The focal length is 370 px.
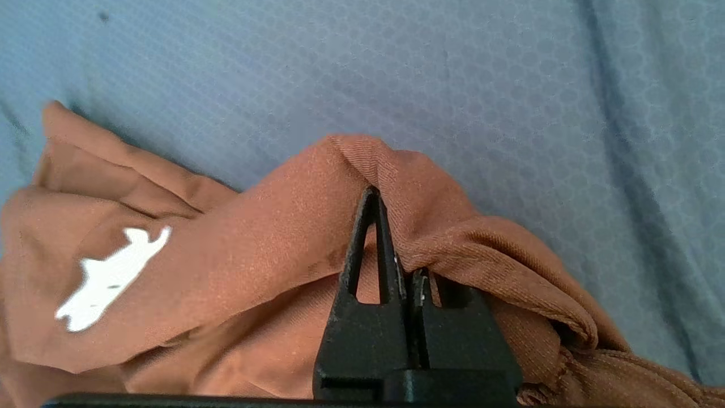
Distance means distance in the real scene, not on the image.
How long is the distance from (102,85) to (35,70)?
99 millimetres

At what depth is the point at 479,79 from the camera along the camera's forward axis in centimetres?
17.8

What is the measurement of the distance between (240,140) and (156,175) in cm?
6.1

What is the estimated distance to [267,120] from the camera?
23.1 cm

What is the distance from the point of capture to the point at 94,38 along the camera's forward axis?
0.30 meters

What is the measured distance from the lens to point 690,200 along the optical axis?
5.66 inches

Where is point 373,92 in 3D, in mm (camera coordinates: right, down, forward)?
(5, -62, 201)

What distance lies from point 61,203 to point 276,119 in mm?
176

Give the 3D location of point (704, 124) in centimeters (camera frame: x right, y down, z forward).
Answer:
(13.4, -3.1, 14.3)

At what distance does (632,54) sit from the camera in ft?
0.49

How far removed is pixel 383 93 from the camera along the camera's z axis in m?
0.20

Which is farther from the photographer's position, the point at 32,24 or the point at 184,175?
the point at 32,24

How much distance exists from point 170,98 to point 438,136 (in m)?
0.20

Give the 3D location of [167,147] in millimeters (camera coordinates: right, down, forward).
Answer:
(-145, -43, 268)

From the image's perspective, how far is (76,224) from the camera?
25.8 centimetres

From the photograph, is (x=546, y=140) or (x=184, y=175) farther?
(x=184, y=175)

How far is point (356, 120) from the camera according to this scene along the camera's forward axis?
0.675ft

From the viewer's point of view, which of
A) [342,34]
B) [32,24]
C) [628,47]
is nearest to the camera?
[628,47]

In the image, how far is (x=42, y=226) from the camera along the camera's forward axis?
0.876ft

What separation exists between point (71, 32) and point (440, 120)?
33.2 centimetres

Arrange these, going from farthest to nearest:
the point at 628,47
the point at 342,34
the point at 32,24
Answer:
1. the point at 32,24
2. the point at 342,34
3. the point at 628,47

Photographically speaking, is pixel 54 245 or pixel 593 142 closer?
pixel 593 142

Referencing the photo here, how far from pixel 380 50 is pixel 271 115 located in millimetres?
79
